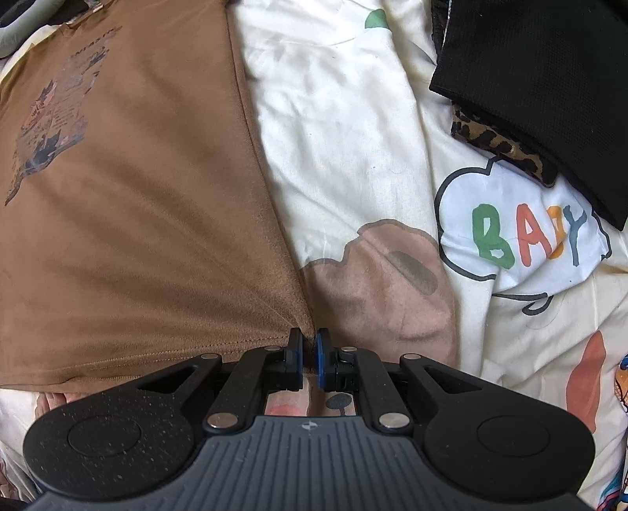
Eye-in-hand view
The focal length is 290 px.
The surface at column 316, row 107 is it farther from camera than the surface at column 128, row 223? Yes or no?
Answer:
yes
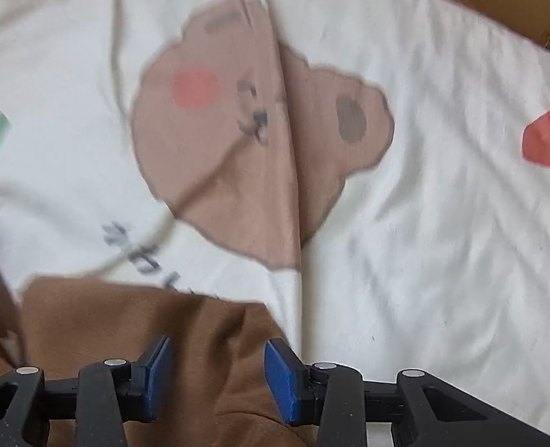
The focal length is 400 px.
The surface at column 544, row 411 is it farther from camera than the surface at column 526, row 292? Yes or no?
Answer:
no
